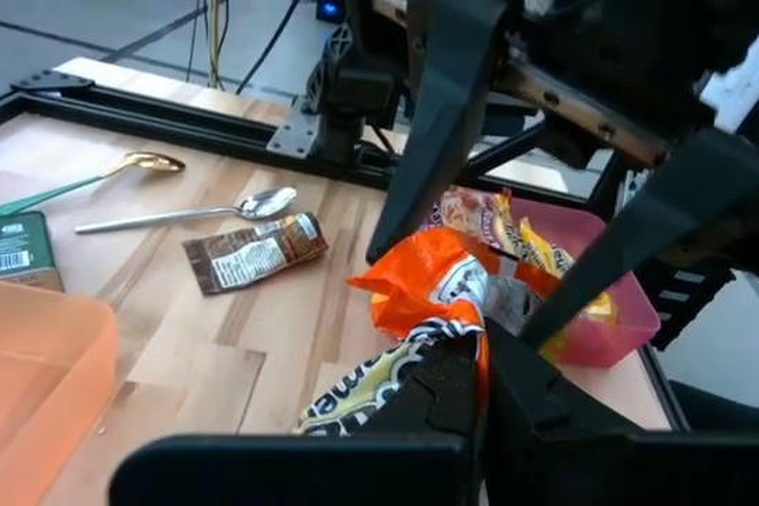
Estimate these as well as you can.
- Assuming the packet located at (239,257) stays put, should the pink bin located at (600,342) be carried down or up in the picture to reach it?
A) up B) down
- A
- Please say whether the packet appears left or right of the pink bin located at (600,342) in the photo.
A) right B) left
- B
